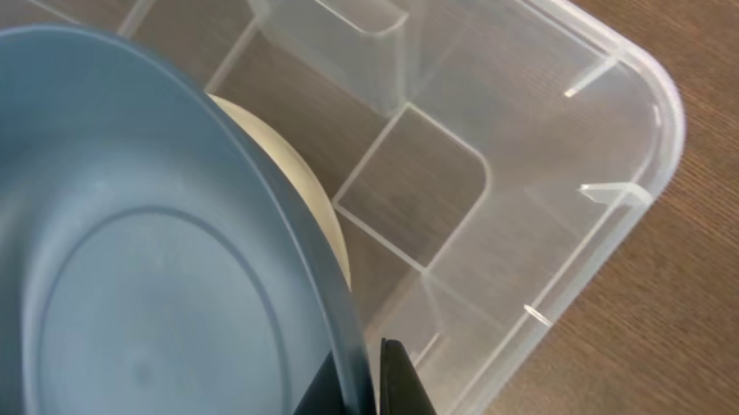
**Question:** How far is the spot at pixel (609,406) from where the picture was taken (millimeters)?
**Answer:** Maybe 242 mm.

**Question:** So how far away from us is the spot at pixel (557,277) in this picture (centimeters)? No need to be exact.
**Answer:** Approximately 11 cm.

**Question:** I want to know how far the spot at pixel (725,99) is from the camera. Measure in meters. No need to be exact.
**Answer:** Approximately 0.24 m.

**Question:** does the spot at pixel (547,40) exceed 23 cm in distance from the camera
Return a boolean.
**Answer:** false

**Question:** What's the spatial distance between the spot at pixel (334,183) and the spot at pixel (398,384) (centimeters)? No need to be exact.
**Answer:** Estimated: 19 cm.

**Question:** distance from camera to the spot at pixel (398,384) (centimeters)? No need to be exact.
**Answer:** The depth is 7 cm.

